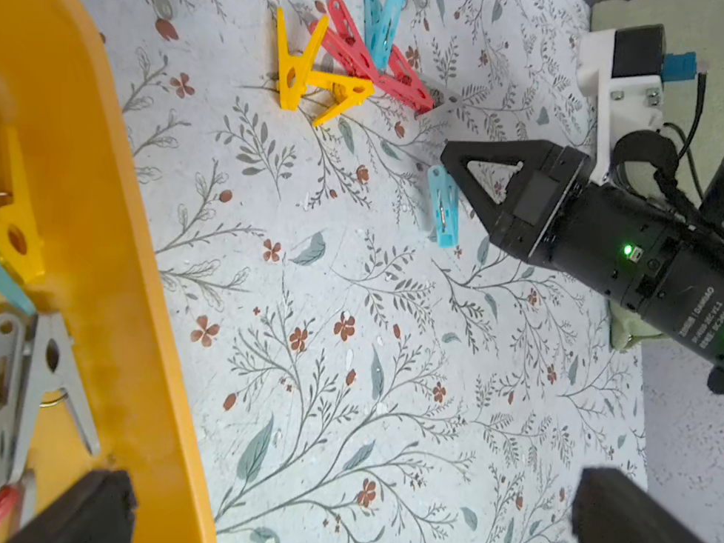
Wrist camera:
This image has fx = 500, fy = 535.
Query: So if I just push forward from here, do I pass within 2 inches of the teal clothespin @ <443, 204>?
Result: No
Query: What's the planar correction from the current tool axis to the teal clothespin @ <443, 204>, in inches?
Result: Right: 2.4 inches; down: 3.1 inches
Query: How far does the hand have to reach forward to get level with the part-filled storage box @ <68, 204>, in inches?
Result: 4.1 inches
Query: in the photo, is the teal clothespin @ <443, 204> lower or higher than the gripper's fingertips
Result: Higher
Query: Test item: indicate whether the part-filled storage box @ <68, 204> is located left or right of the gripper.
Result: Left
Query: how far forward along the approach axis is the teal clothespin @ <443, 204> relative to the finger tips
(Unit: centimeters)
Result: 28.4 centimeters
